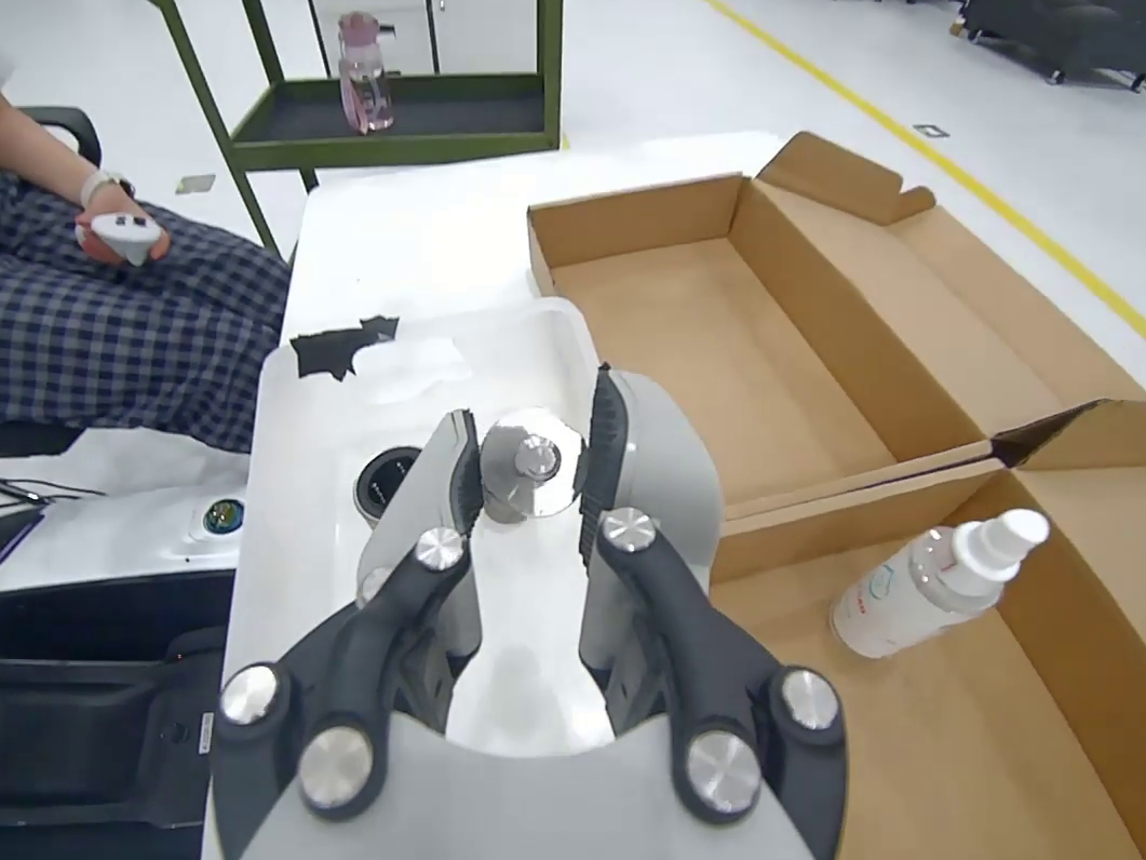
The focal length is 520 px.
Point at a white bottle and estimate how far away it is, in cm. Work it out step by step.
Location: (946, 578)
Edges: (920, 537), (964, 620)
Size in the image = √((964 − 920)² + (620 − 537)²) = 94 px
Real size ≈ 3.8 cm
Distance from the camera = focal length × real size ÷ size in the image = 520 × 3.8 ÷ 94 = 21.0 cm
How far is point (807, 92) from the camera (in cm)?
217.3
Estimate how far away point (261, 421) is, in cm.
28.1
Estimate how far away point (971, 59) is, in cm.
247.1
